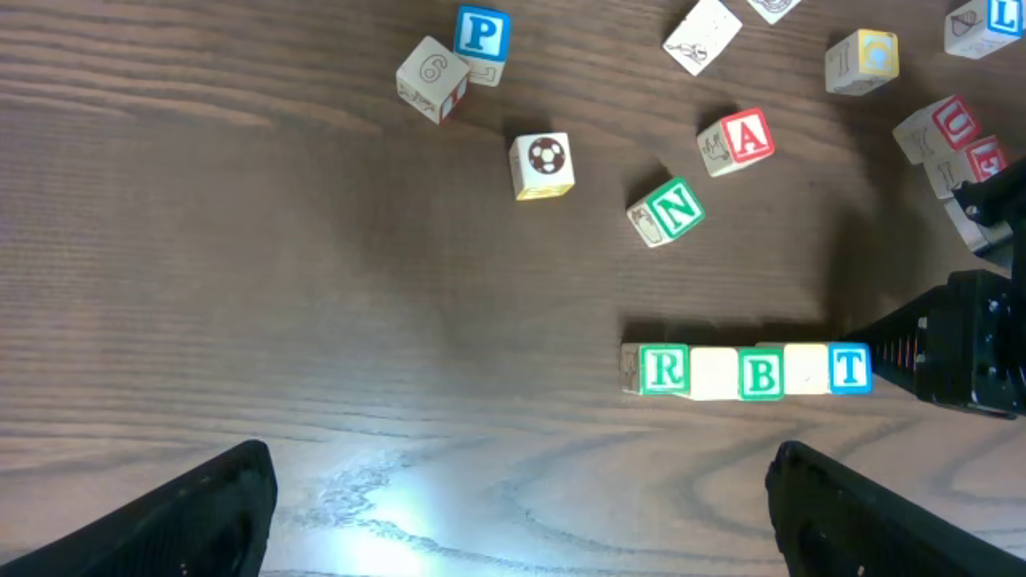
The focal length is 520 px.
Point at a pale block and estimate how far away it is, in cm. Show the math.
Location: (539, 153)
Edges: (538, 135), (545, 196)
Size in the image = √((545 - 538)² + (196 - 135)²) = 61 px
Actual size ≈ 3.4 cm
Depth = focal length × actual size / size in the image = 520 × 3.4 / 61 = 29.0 cm
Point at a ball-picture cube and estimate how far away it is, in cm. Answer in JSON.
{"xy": [863, 63], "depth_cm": 33.5}
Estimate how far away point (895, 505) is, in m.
0.067
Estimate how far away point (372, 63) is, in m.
0.314
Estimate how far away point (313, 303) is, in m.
0.298
